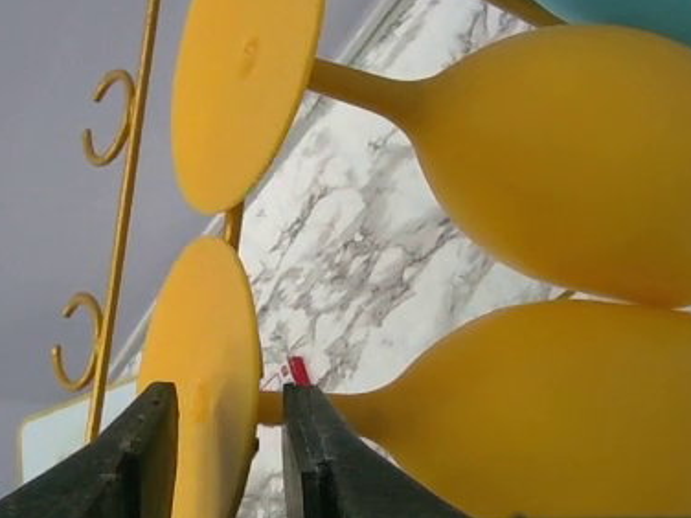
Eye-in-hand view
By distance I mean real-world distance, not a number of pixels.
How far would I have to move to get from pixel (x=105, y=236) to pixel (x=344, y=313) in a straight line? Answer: Approx. 34 cm.
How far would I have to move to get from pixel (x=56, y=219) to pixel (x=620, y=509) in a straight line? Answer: Approx. 71 cm.
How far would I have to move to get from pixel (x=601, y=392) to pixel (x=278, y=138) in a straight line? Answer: Approx. 11 cm.
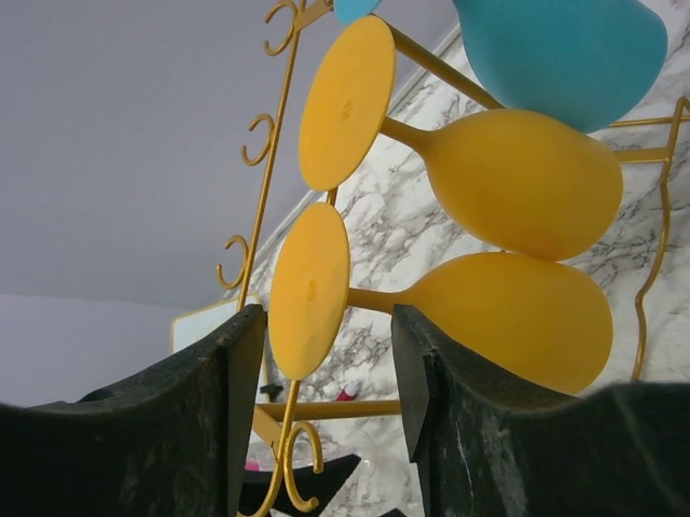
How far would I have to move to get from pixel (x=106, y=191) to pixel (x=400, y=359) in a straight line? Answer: Approx. 74 cm.
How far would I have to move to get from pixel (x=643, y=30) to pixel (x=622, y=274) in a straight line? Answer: Approx. 24 cm.
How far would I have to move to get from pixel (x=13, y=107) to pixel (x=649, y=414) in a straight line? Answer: Approx. 74 cm.
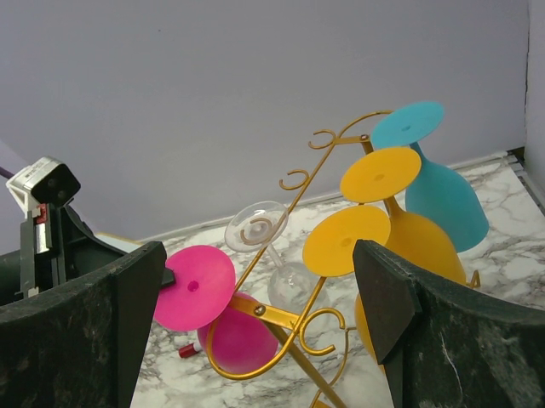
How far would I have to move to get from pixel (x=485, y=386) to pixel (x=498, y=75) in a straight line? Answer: Approx. 75 cm.
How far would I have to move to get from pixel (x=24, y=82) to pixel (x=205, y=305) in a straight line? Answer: Approx. 80 cm.
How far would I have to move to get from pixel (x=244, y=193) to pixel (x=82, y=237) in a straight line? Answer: Approx. 64 cm.
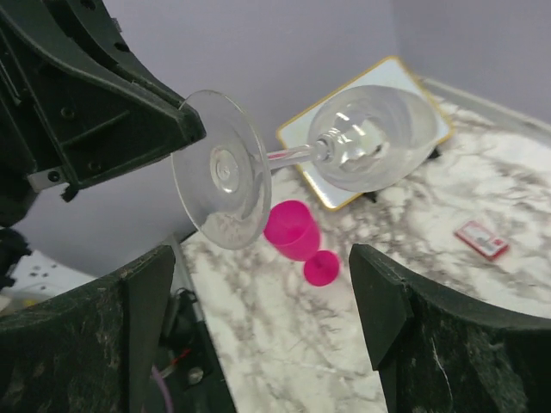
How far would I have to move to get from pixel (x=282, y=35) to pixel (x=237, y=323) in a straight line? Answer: Approx. 59 cm.
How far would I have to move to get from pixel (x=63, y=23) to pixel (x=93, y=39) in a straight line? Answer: Approx. 2 cm.
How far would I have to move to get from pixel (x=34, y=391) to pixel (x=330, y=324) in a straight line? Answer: Approx. 55 cm.
